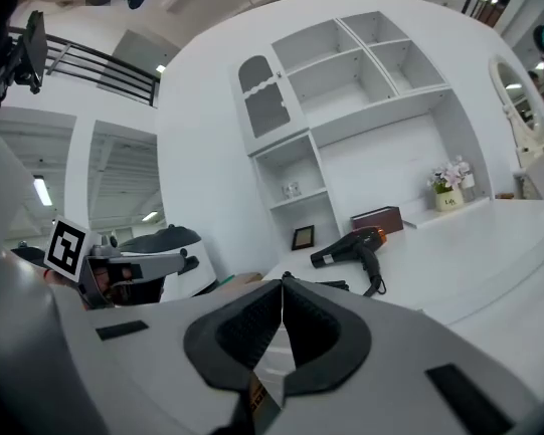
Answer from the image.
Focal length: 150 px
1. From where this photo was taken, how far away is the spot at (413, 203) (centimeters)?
57.9 cm
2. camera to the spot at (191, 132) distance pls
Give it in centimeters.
118.0 cm
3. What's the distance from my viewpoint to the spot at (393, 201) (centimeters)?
63.9 cm
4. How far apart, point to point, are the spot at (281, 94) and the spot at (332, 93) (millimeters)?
373 mm
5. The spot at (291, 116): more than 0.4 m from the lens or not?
yes
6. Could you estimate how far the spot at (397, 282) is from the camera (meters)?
0.243 m
